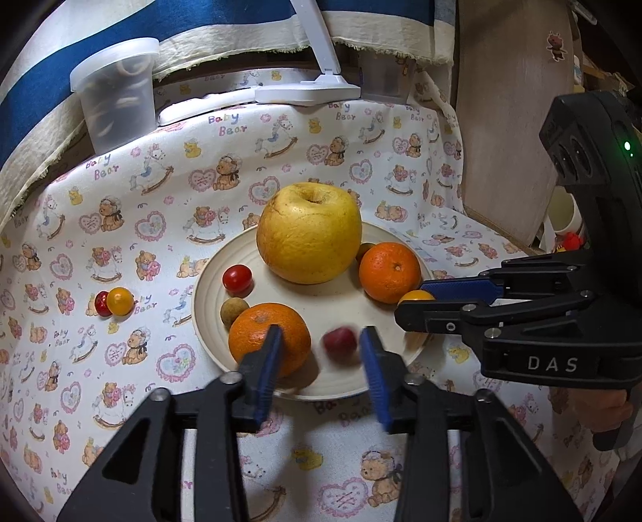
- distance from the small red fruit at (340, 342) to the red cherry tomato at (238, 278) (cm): 10.4
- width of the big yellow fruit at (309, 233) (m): 0.084
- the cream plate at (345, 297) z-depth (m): 0.204
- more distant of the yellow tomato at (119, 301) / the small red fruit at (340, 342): yellow tomato
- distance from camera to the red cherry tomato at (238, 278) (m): 0.201
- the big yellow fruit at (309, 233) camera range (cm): 17.2
